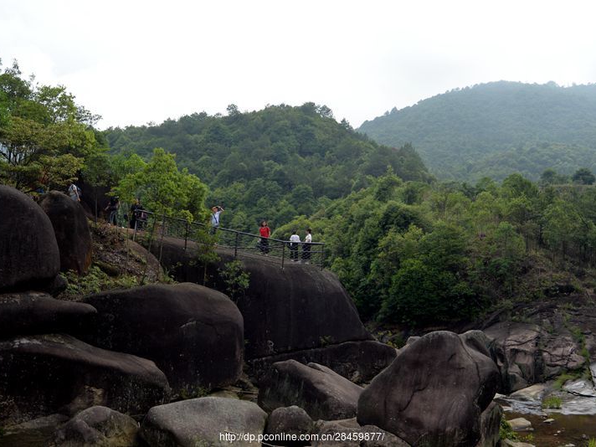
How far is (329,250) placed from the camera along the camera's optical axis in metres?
51.9

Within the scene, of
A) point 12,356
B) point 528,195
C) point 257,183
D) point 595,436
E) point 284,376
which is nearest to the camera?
point 12,356

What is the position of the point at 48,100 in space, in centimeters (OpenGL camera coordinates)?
(-978, 480, -2389)

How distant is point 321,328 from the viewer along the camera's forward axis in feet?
75.2

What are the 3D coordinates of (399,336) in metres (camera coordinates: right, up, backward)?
(6.83, -7.56, -41.00)

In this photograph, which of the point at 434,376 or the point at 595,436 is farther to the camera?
the point at 595,436

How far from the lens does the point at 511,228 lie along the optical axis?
136 ft

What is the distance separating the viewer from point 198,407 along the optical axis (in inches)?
512

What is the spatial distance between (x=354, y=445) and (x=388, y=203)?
35.0 m

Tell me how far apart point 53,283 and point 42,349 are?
2.02m

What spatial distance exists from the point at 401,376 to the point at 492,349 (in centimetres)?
1315

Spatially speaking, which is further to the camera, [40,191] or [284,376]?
[40,191]

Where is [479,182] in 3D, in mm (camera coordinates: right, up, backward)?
(18465, 4134, -62219)

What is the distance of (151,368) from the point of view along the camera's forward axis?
15.1 m

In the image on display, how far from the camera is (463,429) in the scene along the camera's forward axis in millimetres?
12719

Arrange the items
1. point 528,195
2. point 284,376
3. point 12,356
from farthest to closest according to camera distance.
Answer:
point 528,195 > point 284,376 > point 12,356

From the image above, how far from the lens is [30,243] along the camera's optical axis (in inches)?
562

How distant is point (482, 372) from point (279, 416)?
15.5 feet

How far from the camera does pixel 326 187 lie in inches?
2945

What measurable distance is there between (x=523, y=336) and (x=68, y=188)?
81.5 feet

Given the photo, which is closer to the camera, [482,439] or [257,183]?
[482,439]

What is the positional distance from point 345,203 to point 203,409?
4900 cm

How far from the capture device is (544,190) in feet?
172
